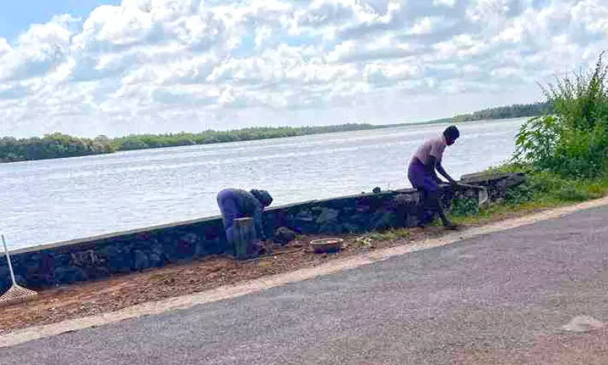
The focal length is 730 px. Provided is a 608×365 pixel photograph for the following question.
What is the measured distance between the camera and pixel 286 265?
9.50 m

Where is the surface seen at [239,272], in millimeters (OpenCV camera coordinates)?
(-819, 1144, 9344)

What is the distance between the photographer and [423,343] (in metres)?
5.54

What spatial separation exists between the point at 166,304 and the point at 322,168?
127 ft

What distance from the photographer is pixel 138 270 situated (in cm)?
1034

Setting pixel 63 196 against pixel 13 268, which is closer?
pixel 13 268

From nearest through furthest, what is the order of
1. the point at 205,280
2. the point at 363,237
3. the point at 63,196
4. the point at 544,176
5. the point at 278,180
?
1. the point at 205,280
2. the point at 363,237
3. the point at 544,176
4. the point at 278,180
5. the point at 63,196

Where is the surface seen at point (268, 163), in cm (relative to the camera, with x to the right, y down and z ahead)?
(-284, -151, 5875)

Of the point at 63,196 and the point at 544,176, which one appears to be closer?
the point at 544,176

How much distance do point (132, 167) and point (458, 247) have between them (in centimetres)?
7091

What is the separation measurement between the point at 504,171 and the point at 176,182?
104 ft

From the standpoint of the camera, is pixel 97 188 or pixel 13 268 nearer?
pixel 13 268

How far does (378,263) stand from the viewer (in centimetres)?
890

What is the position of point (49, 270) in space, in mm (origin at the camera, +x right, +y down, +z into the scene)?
(-3401, 1168, 9781)

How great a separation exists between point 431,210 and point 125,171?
200 ft

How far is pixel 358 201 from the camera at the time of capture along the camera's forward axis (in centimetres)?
1205

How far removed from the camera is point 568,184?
14.4 meters

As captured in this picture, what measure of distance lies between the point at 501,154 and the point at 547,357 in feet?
129

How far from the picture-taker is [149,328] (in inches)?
267

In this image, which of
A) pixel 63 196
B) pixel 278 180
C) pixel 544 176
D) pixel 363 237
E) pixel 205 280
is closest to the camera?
pixel 205 280

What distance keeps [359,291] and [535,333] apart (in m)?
2.22

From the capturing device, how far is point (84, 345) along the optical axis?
641 cm

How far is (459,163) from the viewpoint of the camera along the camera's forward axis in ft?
123
